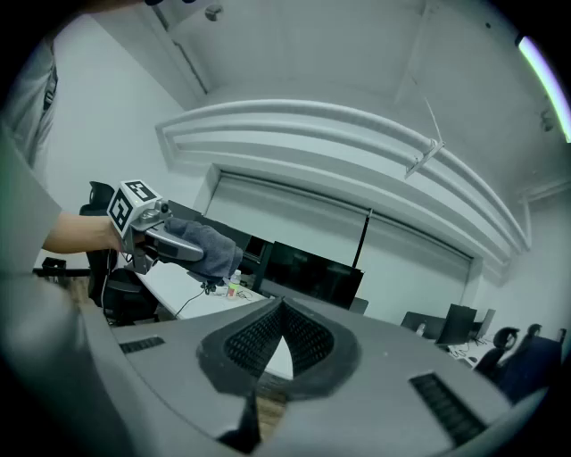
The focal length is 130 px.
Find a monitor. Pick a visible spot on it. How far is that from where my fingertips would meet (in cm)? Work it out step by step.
Where the fingertips would meet: at (277, 293), depth: about 10.7 cm
Monitor: at (330, 281), depth: about 79.5 cm
Forward = object depth - fingertip depth = 79.5 - 10.7 = 68.8 cm
Right of the fingertips: about 28.8 cm
Down from the fingertips: about 27.3 cm
Distance = sqrt(forward^2 + right^2 + down^2) = sqrt(68.8^2 + 28.8^2 + 27.3^2) = 79.4 cm
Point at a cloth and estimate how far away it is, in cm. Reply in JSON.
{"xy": [220, 261], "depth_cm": 21.0}
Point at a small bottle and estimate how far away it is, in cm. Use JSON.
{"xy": [235, 281], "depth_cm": 78.1}
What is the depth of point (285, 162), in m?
1.22
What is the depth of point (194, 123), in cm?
104.5
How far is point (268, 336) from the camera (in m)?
0.08
